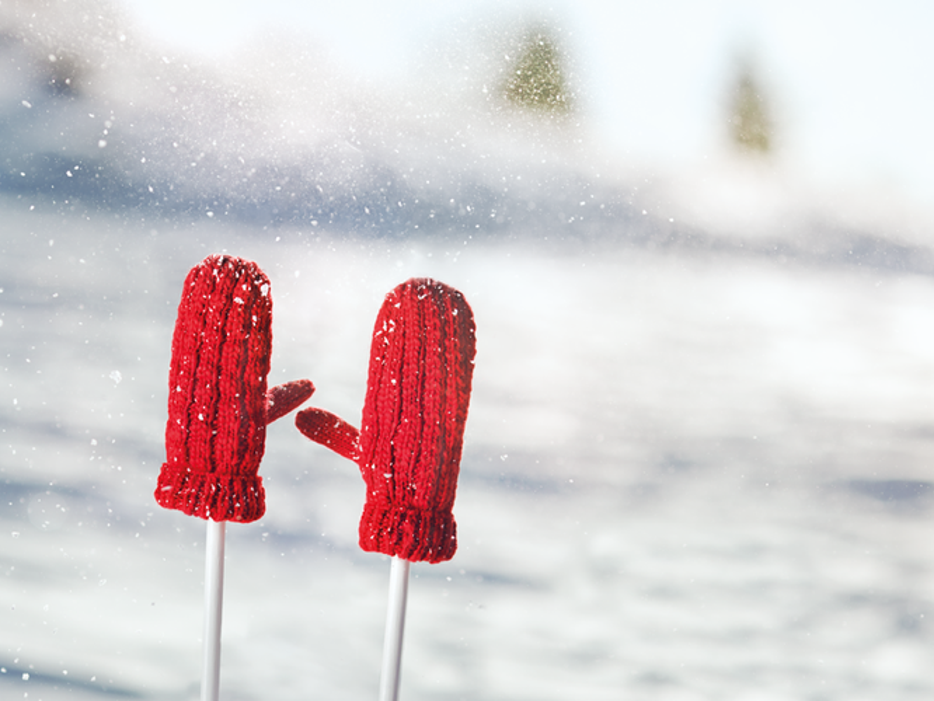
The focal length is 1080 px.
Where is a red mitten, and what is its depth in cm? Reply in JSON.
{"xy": [410, 422], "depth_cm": 91.0}
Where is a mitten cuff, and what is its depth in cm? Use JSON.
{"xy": [212, 495], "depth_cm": 91.9}
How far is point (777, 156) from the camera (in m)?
1.17
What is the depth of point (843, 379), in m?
1.19
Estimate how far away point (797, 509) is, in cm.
120.3
